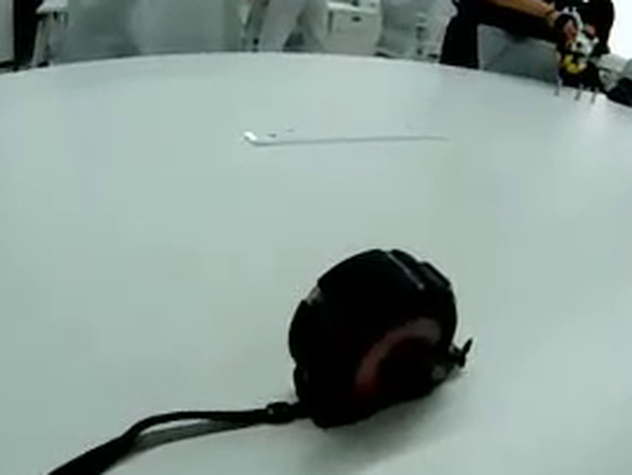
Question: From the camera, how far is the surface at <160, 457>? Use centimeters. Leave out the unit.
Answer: 22.0

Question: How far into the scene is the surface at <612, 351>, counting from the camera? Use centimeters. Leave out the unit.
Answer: 32.7

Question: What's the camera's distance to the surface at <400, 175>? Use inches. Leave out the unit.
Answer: 22.4

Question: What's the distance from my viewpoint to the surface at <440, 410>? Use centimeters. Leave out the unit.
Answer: 26.7

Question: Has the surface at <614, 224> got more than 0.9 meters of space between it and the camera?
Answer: No

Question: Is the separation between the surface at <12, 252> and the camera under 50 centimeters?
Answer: Yes

